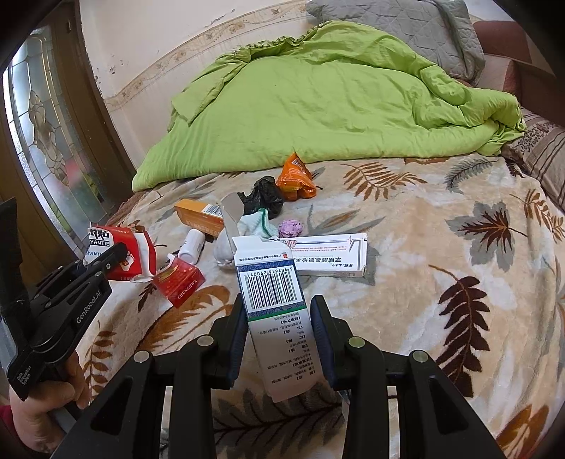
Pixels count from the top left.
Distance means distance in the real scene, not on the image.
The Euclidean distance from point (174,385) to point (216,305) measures 18.2 cm.
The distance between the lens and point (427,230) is 22.4 cm.
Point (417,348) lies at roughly 13.3 cm from the camera.
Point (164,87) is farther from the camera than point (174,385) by 68.8 cm.
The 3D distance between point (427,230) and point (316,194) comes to 18.4 cm.
